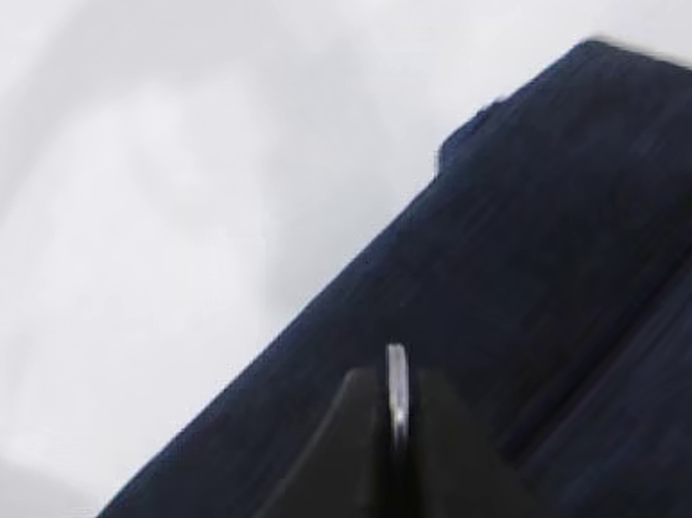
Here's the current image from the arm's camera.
Between the point at 60,368 and the point at 169,101, which is further from where the shot was taken?
The point at 169,101
Between the point at 423,400 and the point at 65,169, which is further from where the shot was taken?
The point at 65,169
Between the point at 36,153 and the point at 72,427, which is further from where the shot was taken?
The point at 36,153
From where this photo was taken, how far away is the point at 233,357, in mm?
401 mm
